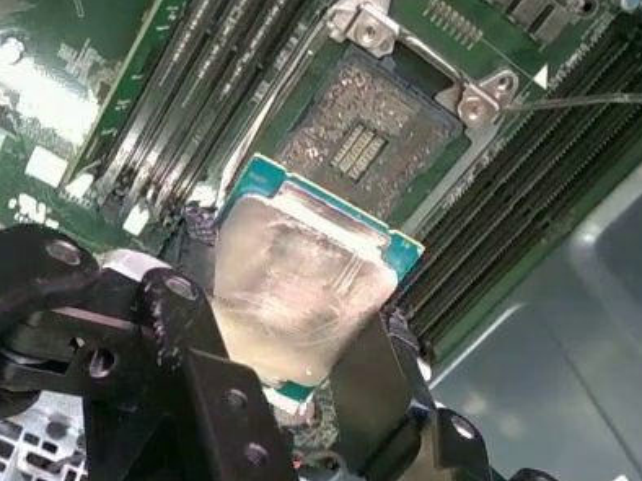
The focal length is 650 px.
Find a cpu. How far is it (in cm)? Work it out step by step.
Pixel: (299, 282)
Edges: (215, 237), (358, 329)
Size in pixels = √((358 − 215)² + (329 − 237)²) = 170 px
Real size ≈ 4.0 cm
Distance = focal length × real size ÷ size in pixels = 650 × 4.0 ÷ 170 = 15.3 cm
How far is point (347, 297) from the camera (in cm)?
14.8
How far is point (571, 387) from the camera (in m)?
0.22
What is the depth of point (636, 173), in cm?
24.0
